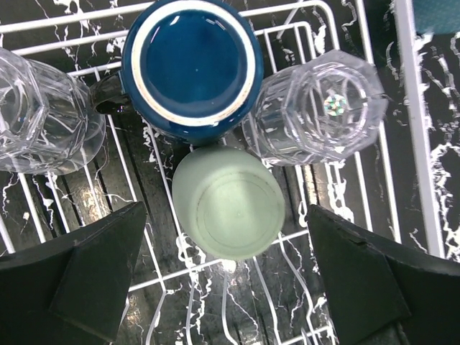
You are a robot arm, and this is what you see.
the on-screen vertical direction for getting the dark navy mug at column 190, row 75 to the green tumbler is down
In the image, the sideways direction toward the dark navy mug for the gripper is left.
